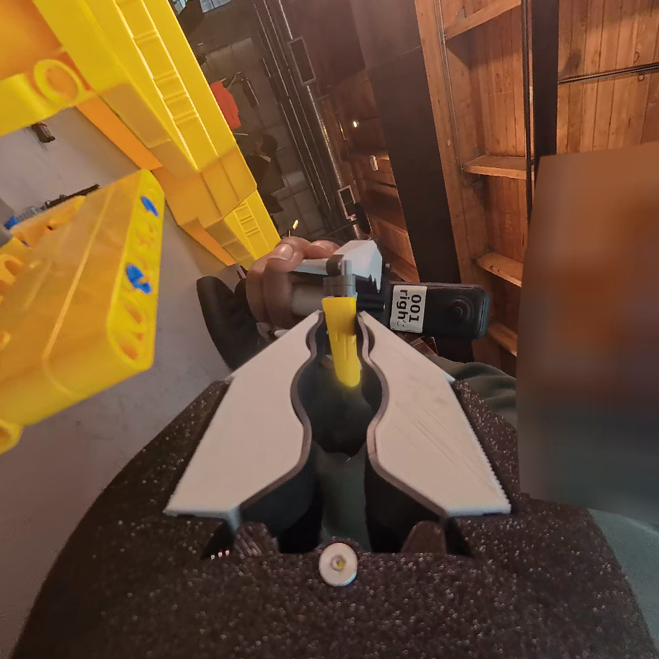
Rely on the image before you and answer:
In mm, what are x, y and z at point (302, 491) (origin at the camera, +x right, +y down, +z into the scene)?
(-5, 34, 69)

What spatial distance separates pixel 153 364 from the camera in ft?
0.66

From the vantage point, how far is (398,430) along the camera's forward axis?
3.09 inches

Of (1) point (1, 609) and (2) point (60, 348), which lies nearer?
(2) point (60, 348)

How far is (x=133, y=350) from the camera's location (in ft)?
0.16

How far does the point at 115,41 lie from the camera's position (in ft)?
1.28

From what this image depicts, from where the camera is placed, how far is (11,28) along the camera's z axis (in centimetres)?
7.2

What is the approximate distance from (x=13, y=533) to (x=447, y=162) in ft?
15.34

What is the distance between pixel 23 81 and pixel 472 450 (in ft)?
0.39

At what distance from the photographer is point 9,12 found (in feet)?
0.23

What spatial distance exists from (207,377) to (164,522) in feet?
0.71

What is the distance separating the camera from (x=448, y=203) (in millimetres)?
4261

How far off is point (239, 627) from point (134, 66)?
1.654ft

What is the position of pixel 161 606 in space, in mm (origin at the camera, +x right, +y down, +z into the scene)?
(-23, 39, 46)

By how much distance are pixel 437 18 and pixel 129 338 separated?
4.64 metres

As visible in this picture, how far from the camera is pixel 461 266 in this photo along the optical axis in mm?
4618

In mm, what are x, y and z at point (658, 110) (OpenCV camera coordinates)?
(2189, -1439, 2213)

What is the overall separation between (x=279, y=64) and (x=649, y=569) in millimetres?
6291

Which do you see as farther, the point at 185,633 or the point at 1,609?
the point at 1,609

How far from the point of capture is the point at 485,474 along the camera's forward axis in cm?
6.7
